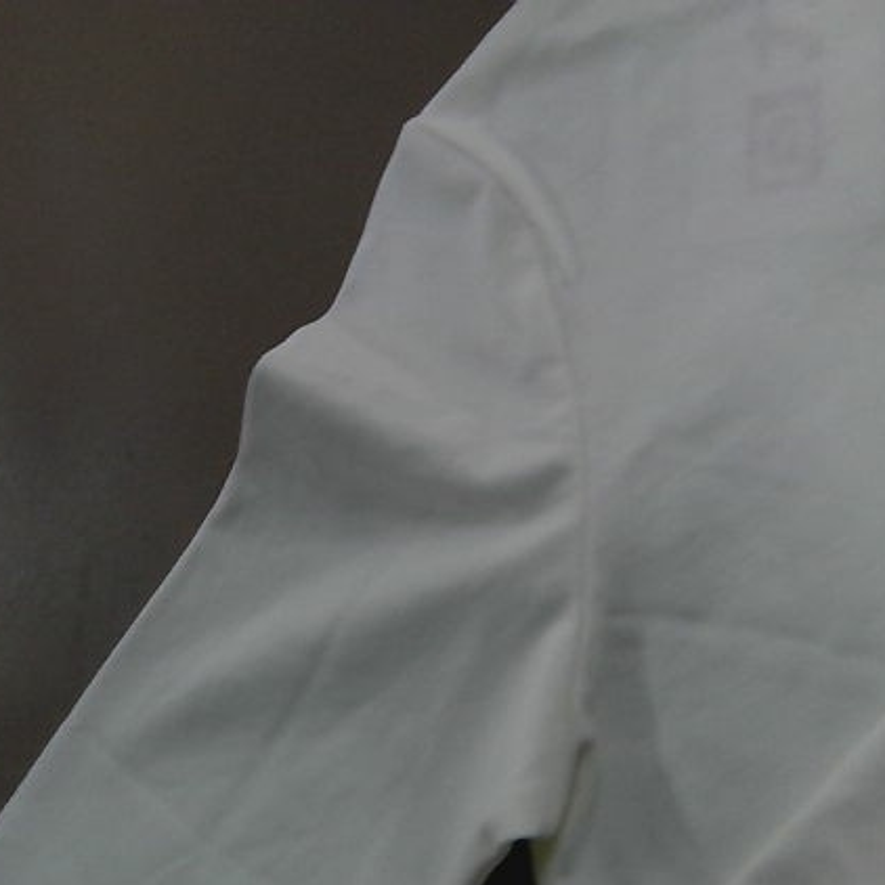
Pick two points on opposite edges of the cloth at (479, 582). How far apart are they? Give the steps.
Real size ≈ 25.1 cm
Edges: (479, 49), (479, 883)
Size in the image = 883 − 49 = 834 px
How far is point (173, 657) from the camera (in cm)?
31.2
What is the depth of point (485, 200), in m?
0.297
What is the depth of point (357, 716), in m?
0.283
